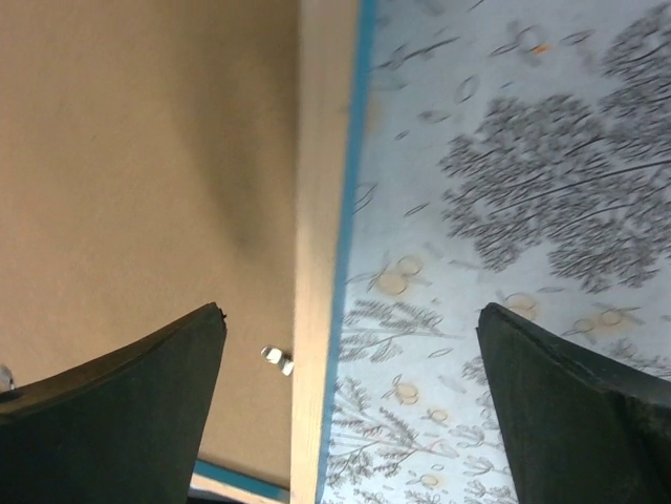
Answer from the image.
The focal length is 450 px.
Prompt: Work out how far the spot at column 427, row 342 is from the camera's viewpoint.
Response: 0.183 metres

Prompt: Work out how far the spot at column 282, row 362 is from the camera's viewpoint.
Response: 0.205 metres

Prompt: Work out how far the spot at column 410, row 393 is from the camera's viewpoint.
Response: 0.203 metres

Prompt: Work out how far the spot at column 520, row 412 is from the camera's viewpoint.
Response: 0.110 metres

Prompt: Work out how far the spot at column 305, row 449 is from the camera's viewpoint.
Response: 0.232 metres

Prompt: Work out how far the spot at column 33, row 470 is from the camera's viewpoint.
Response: 0.063 metres

